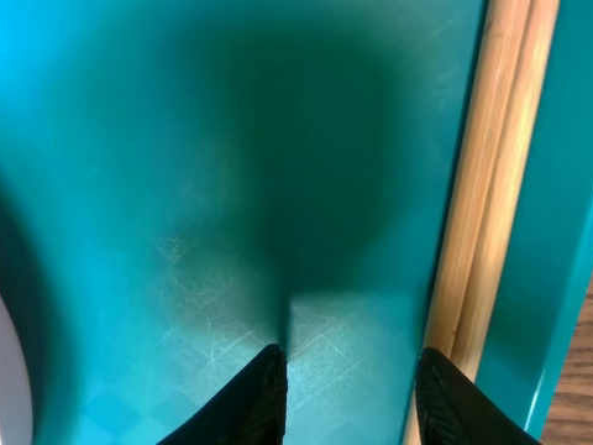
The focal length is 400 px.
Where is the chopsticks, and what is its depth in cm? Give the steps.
Pixel: (492, 186)
Endpoints: (456, 179), (519, 191)
Apparent span = √((519 − 456)² + (191 − 179)²) = 64 px
Physical span ≈ 1.4 cm
Distance = focal length × physical span / apparent span = 400 × 1.4 / 64 = 8.8 cm
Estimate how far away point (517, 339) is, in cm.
9.4
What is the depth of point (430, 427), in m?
0.08
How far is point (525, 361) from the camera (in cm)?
9.3
